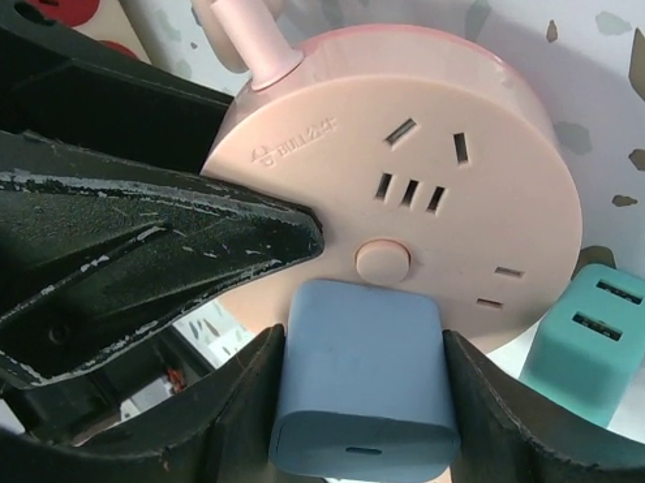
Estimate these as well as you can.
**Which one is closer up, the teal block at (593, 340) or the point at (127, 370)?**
The teal block at (593, 340)

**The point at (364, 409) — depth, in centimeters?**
10.8 centimeters

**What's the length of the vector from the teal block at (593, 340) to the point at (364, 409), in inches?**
2.6 inches

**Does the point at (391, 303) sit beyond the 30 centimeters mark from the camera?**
No

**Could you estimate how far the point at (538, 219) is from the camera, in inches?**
4.7 inches

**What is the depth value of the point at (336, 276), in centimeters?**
13.8 centimeters

